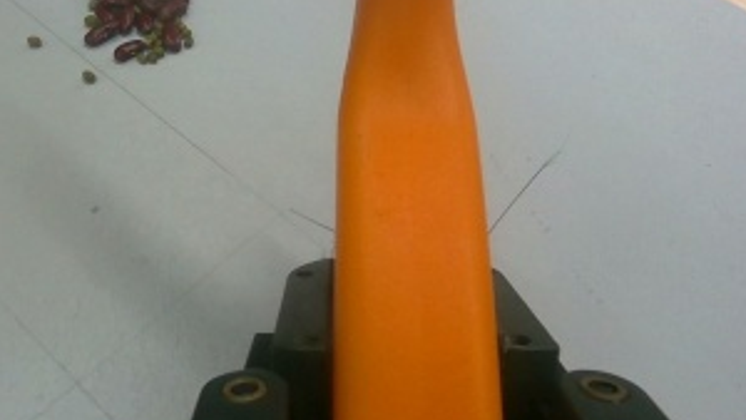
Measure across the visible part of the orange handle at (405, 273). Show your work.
True size ~ 2.2 cm
Edge pixels: (336, 273), (488, 273)
Apparent size = 488 - 336 = 152 px
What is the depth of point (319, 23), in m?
0.27
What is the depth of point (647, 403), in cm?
6.8
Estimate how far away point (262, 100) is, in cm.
23.8
